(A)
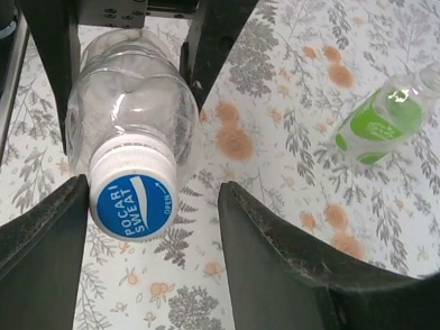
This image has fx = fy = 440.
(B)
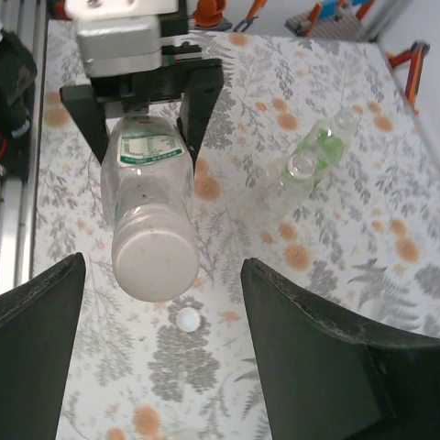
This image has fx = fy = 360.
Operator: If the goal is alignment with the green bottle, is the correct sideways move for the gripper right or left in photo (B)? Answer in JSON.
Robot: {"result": "right"}
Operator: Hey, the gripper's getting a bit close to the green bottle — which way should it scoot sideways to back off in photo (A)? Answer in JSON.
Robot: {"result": "left"}
